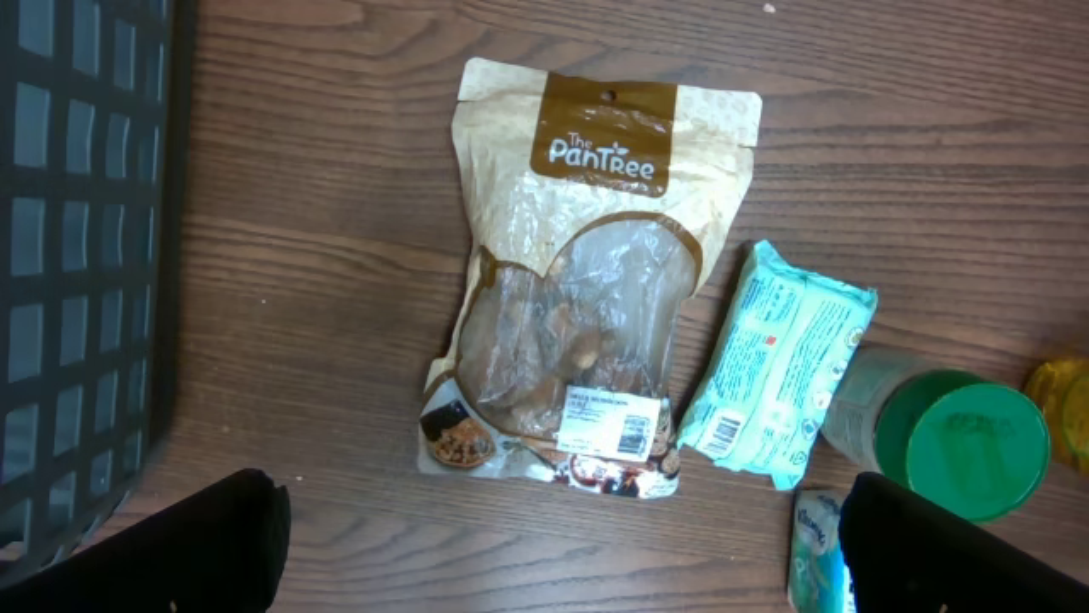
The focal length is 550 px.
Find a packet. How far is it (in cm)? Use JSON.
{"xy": [800, 315], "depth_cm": 29.1}
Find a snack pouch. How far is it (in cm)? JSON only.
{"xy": [606, 164], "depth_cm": 27.8}
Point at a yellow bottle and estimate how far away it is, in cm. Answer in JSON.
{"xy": [1057, 385], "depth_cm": 31.8}
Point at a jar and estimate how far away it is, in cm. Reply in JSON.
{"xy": [940, 428], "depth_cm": 24.3}
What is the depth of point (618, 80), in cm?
30.0
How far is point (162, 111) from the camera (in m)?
0.256
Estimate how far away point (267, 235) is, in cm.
30.5
